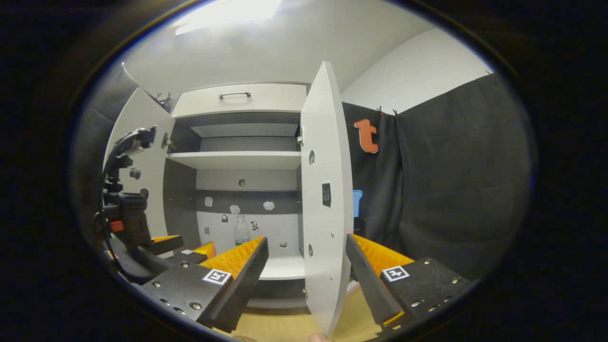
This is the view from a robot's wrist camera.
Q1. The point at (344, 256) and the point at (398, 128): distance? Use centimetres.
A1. 123.0

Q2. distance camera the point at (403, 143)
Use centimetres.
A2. 98.7

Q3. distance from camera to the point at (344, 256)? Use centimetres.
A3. 18.8

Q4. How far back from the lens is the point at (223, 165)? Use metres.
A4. 0.551

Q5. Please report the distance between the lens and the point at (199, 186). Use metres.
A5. 0.602

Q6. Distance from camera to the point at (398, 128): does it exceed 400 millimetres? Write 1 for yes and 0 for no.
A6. 1

